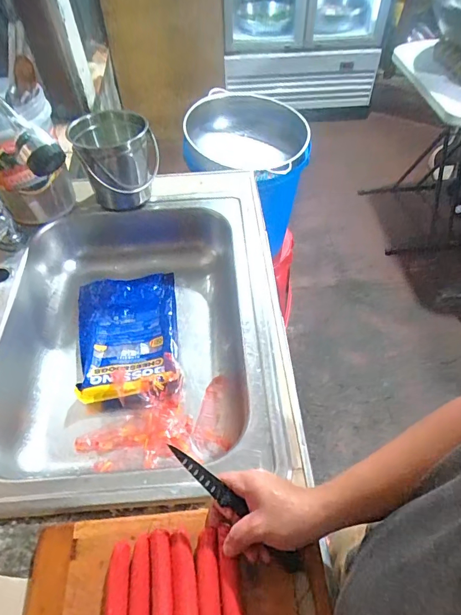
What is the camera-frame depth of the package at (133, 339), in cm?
82.2
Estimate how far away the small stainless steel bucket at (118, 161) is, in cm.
83.9
